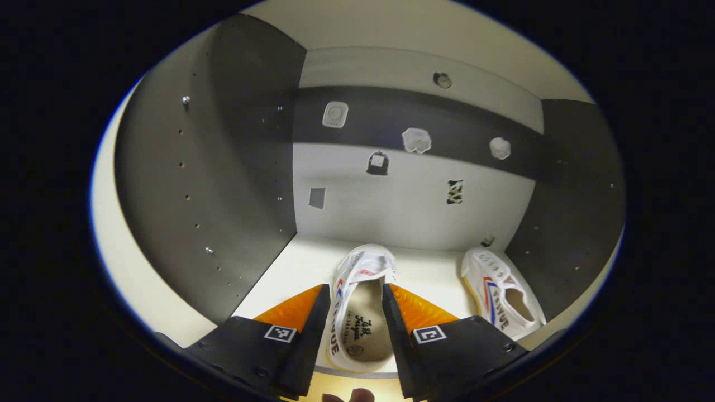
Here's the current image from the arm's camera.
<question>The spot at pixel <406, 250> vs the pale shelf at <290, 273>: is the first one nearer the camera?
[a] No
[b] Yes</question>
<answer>a</answer>
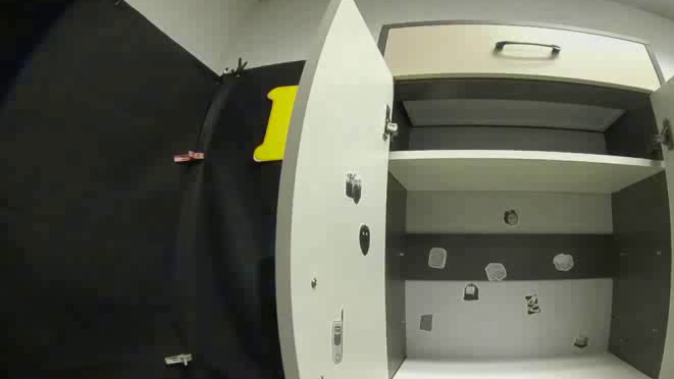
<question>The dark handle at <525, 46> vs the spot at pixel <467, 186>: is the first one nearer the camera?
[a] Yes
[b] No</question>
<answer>a</answer>
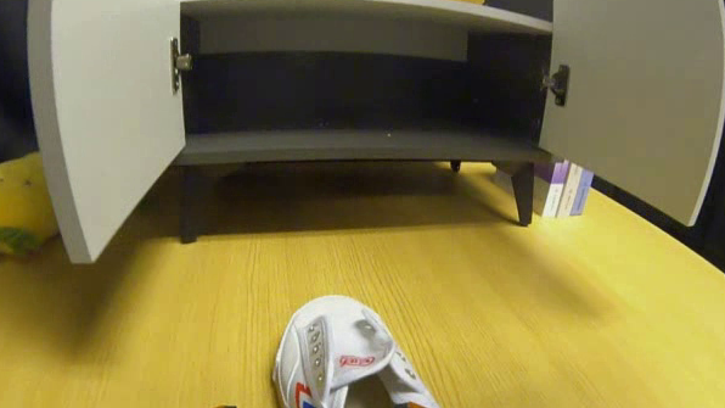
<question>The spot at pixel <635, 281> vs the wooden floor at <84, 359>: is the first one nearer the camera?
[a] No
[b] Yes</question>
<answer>a</answer>
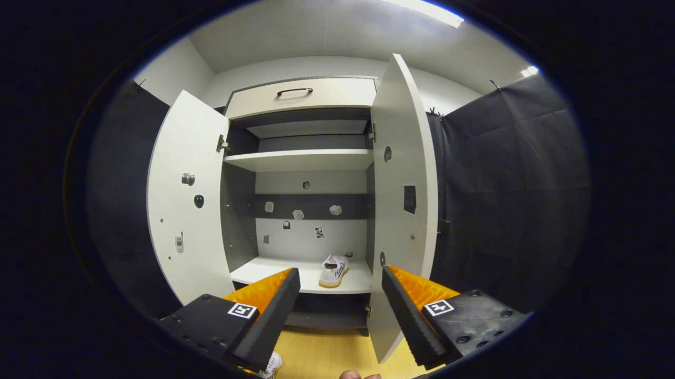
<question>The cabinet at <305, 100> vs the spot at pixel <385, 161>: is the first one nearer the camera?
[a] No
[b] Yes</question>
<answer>a</answer>
